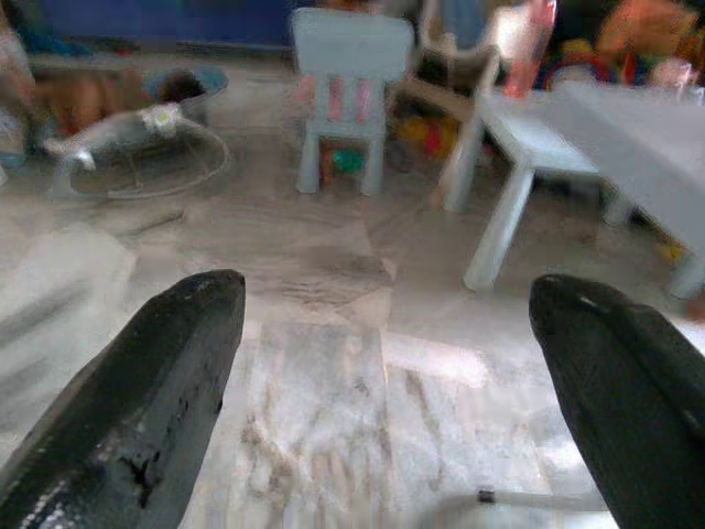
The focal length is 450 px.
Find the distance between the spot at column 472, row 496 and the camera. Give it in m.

approx. 0.849 metres

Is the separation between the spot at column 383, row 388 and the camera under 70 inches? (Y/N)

Y

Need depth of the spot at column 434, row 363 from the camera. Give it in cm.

approx. 109.2 centimetres

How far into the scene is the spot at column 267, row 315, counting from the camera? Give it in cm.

approx. 117.0 centimetres

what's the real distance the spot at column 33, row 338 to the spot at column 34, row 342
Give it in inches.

approx. 0.6 inches

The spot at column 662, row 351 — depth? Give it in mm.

approx. 66 millimetres

